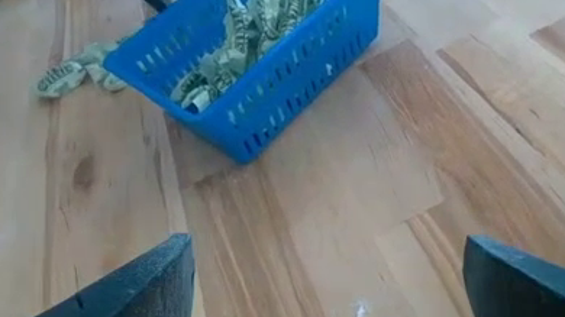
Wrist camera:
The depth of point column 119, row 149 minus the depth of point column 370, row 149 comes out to 3 inches.
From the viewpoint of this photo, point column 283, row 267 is 9 inches away.
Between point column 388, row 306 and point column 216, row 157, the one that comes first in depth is point column 388, row 306.
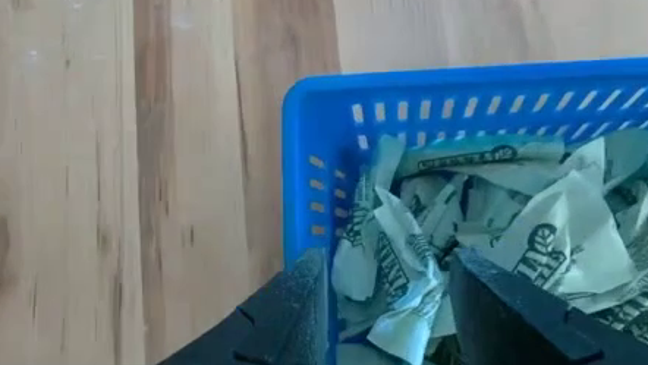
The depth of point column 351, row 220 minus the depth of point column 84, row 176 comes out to -2 inches.
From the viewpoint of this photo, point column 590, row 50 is 7 inches away.
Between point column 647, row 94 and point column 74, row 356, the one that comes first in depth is point column 647, row 94.
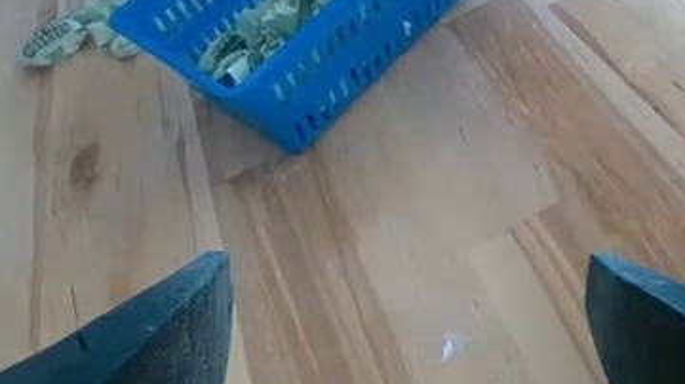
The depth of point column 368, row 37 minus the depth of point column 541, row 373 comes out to 3 inches.
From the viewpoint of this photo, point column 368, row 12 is 10 inches away.
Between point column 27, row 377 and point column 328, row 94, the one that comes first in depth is point column 27, row 377.
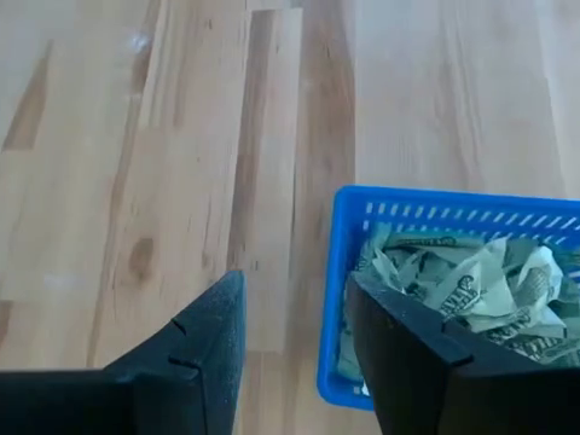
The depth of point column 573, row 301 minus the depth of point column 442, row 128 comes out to -4 inches.
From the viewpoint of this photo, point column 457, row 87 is 12 inches away.
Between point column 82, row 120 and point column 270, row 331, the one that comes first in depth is point column 270, row 331.
